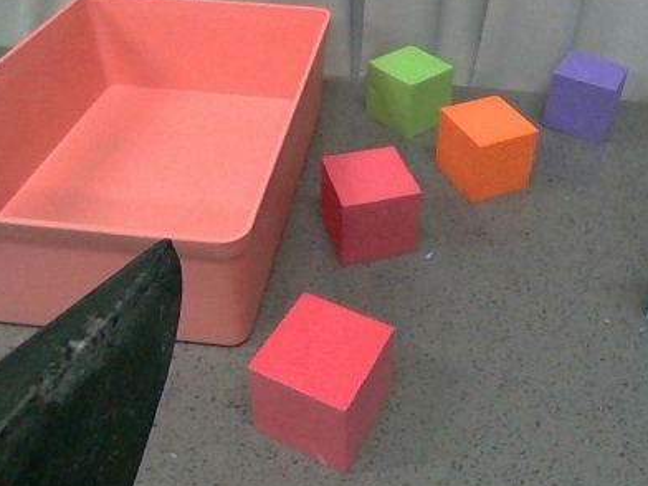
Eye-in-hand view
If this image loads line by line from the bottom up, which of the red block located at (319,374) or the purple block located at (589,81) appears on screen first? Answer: the red block
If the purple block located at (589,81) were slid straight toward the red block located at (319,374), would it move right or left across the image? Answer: left
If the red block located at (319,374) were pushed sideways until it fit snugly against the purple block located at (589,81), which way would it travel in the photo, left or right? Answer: right
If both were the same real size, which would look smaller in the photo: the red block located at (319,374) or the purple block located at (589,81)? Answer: the purple block
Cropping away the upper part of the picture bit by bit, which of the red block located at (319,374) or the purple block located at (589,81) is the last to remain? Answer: the red block
